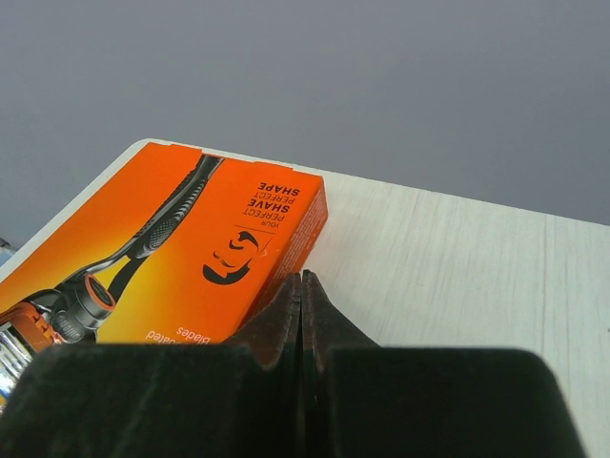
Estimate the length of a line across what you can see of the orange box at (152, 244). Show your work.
Physical span ≈ 12.0 cm
Edges: (33, 251), (317, 235)
Span in pixels = √((317 − 33)² + (251 − 235)²) = 284 px
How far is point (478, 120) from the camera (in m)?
0.21
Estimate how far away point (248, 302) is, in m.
0.13
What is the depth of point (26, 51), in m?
0.30
